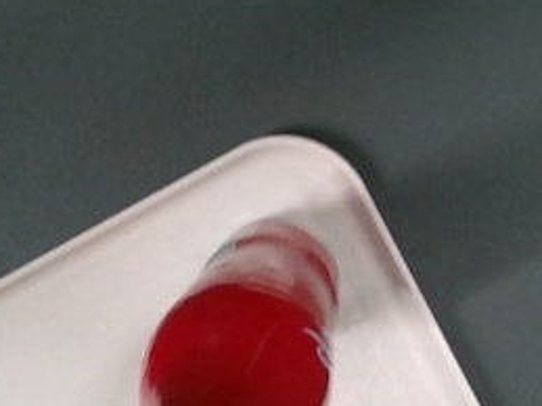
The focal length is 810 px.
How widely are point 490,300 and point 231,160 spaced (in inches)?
4.50

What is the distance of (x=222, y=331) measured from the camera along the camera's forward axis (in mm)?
200

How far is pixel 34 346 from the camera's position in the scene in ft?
1.082

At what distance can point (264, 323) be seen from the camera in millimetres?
204

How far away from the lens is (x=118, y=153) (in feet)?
1.039

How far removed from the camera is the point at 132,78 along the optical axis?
1.025 ft

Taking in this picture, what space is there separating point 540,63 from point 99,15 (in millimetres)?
166

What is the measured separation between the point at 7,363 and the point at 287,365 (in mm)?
177

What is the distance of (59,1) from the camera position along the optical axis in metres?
0.311

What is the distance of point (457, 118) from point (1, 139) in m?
0.178

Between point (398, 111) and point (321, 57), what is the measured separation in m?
0.036

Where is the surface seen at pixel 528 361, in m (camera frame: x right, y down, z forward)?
(0.101, 0.062, 0.316)

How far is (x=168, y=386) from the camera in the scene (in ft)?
0.623

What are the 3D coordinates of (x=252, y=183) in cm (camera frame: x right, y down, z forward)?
(-0.7, -0.7, 31.4)

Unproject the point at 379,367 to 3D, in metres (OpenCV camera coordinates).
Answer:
(0.043, 0.065, 0.319)

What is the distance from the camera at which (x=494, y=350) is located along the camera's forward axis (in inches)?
12.45

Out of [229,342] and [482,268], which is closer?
[229,342]

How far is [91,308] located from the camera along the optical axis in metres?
0.326

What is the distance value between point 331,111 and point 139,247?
0.304ft
